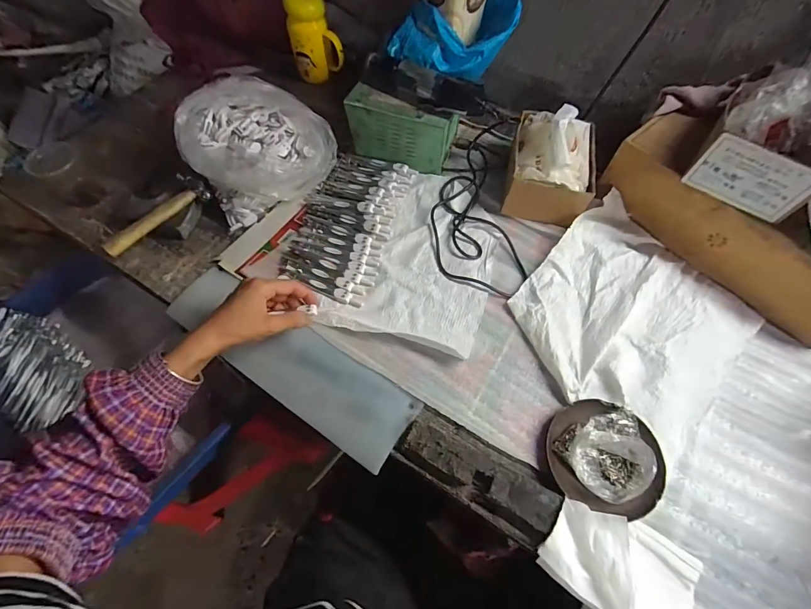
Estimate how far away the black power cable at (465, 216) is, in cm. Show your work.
Edges: (491, 123), (507, 298)
Physical span ≈ 26.2 cm
Apparent span = √((507 - 491)² + (298 - 123)²) = 176 px
Focal length ≈ 370 px
Distance = focal length · physical span / apparent span = 370 · 26.2 / 176 = 55.1 cm
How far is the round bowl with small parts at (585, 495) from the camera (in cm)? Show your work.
Edges: (547, 460), (664, 461)
Physical span ≈ 12.3 cm
Apparent span = √((664 - 547)² + (461 - 460)²) = 117 px
Distance = focal length · physical span / apparent span = 370 · 12.3 / 117 = 38.9 cm
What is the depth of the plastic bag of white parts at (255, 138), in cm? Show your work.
Edges: (174, 138), (335, 138)
Physical span ≈ 23.9 cm
Apparent span = 335 - 174 = 161 px
Distance = focal length · physical span / apparent span = 370 · 23.9 / 161 = 54.9 cm
